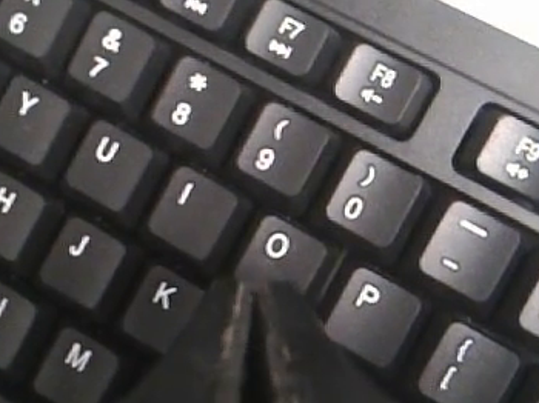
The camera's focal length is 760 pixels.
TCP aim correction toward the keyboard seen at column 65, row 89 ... Left by 3.7 centimeters and up by 3.4 centimeters
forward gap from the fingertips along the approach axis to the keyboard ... 4.9 centimeters
